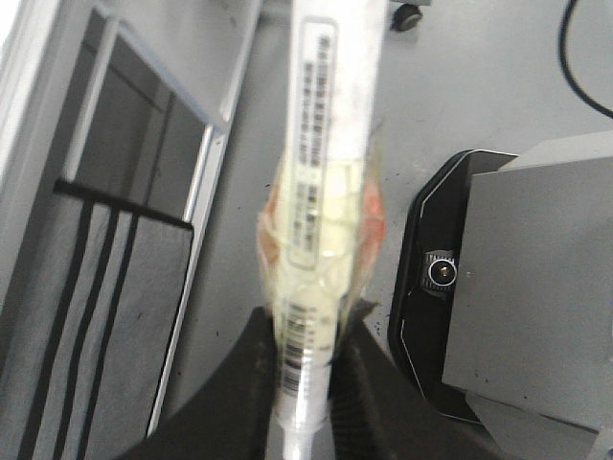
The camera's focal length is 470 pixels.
How far away does pixel (34, 86) sit from the point where this was shot?
26.7cm

Calculate the distance from pixel (512, 297) to pixel (84, 249).
54.0cm

Relative to the camera, is pixel (84, 249) nearer than pixel (478, 310)?
Yes

Report the depth value at pixel (204, 186).
65.5cm

What's the camera depth reading for pixel (425, 138)?
105.0cm

